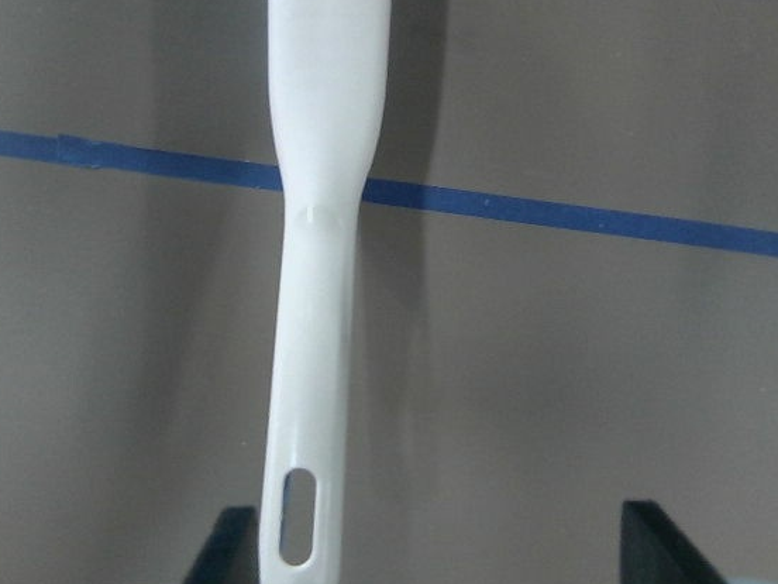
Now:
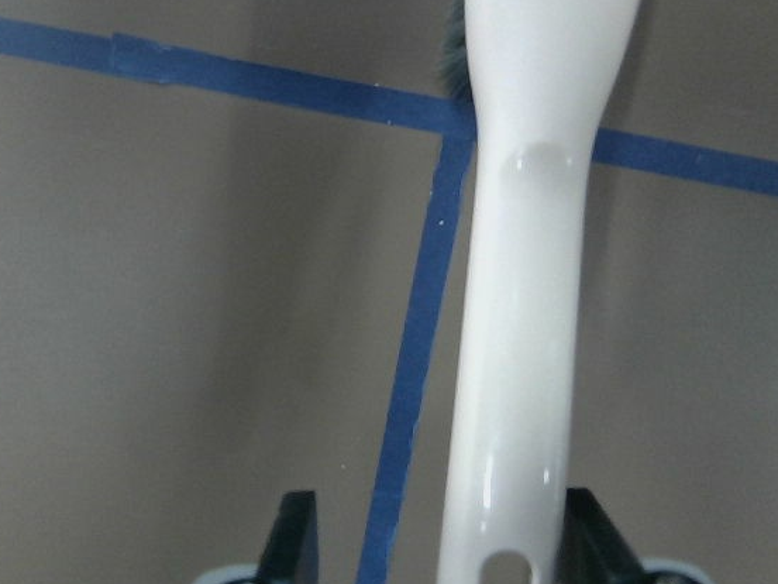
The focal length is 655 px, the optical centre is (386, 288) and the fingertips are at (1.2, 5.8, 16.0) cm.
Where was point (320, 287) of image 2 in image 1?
[214, 309]
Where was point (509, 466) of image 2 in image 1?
[301, 413]
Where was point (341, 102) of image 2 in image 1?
[222, 174]
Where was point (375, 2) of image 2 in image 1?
[241, 103]
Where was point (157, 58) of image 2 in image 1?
[90, 150]
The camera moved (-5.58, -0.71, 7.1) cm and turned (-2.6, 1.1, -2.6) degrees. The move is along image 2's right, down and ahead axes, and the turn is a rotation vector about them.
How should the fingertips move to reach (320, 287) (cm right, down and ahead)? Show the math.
Match in image 1: (214, 309)
Lens distortion: small
Corrected for the turn = (214, 309) rotated by (2.6, -1.1, 2.6) degrees = (200, 271)
Shift in x = 200 - 320 = -120 px
Pixels from centre = 200 - 386 = -186 px
Depth = (focal length · move right - pixels from centre · move ahead) / shift = (655 · (-5.58) - (-186) · 7.1) / (-120) = (-3654.9 - (-1320.6)) / (-120) = -2334.3 / (-120) = 19.5 cm
Right of the camera = (x - centre x) · depth / focal length = (320 - 386) · 19.5 / 655 = -2.0 cm
Down from the camera = (y - centre y) · depth / focal length = (287 - 288) · 19.5 / 655 = 0.0 cm
From the fingertips = (right, down, depth) - fingertips = (-2.0, 0.0, 19.5) - (1.2, 5.8, 16.0) = (-3.2, -5.8, 3.5) cm
Between the fingers? no
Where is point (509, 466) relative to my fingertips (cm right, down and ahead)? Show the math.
Match in image 1: (301, 413)
Lens distortion: small
Corrected for the turn = (301, 413) rotated by (2.6, -1.1, 2.6) degrees = (284, 379)
Shift in x = 284 - 509 = -225 px
Pixels from centre = 284 - 386 = -102 px
Depth = (focal length · move right - pixels from centre · move ahead) / shift = (655 · (-5.58) - (-102) · 7.1) / (-225) = (-3654.9 - (-724.2)) / (-225) = -2930.7 / (-225) = 13.0 cm
Right of the camera = (x - centre x) · depth / focal length = (509 - 386) · 13.0 / 655 = 2.4 cm
Down from the camera = (y - centre y) · depth / focal length = (466 - 288) · 13.0 / 655 = 3.5 cm
From the fingertips = (right, down, depth) - fingertips = (2.4, 3.5, 13.0) - (1.2, 5.8, 16.0) = (1.2, -2.3, -3.0) cm
Between the fingers? no
